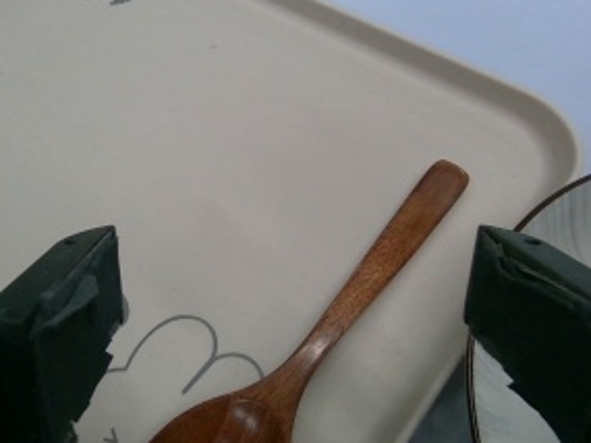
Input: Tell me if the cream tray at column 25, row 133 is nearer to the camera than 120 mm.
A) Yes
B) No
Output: B
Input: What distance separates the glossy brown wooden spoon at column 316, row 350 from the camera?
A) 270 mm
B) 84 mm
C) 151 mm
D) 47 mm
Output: C
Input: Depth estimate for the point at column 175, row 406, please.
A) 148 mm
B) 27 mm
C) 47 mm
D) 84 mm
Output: A
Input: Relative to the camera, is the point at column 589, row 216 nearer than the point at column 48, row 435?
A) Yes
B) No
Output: B
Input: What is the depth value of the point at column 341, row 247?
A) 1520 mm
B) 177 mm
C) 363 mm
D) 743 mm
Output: B
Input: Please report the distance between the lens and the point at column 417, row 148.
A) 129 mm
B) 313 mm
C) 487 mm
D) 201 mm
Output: D
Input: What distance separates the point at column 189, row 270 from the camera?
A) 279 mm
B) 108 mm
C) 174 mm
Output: C
